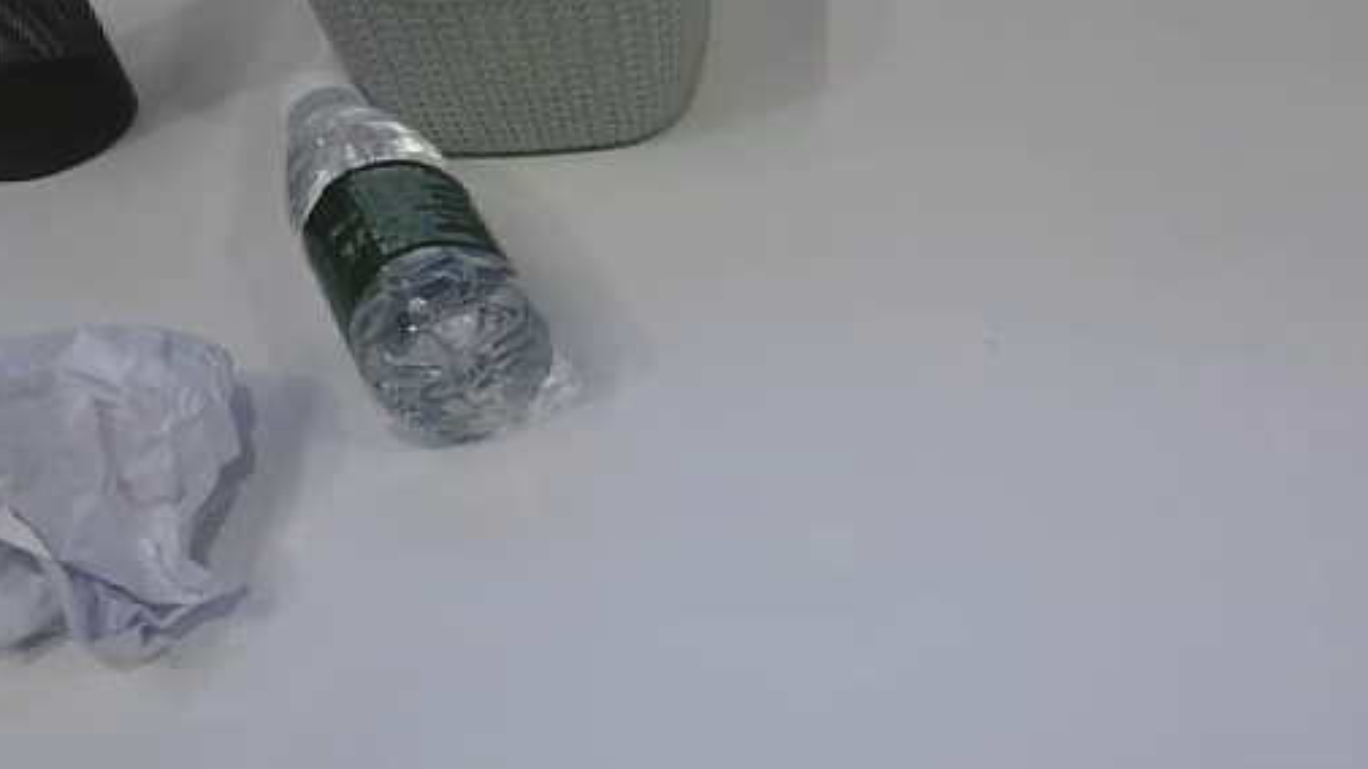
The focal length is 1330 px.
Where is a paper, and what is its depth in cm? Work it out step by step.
Pixel: (109, 421)
Edges: (115, 328), (115, 662)
Span in the image = 662 − 328 = 334 px
Physical span ≈ 10.2 cm
Depth = focal length × physical span / span in the image = 1330 × 10.2 / 334 = 40.6 cm
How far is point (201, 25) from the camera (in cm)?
60.7
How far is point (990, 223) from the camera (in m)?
0.506
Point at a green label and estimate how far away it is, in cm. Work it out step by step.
Pixel: (386, 209)
Edges: (316, 269), (465, 192)
Span in the image = √((465 − 316)² + (269 − 192)²) = 168 px
Physical span ≈ 5.4 cm
Depth = focal length × physical span / span in the image = 1330 × 5.4 / 168 = 42.8 cm
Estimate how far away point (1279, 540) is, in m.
0.409
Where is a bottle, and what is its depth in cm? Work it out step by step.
Pixel: (448, 334)
Edges: (331, 307), (480, 219)
Span in the image = √((480 − 331)² + (307 − 219)²) = 173 px
Physical span ≈ 5.5 cm
Depth = focal length × physical span / span in the image = 1330 × 5.5 / 173 = 42.3 cm
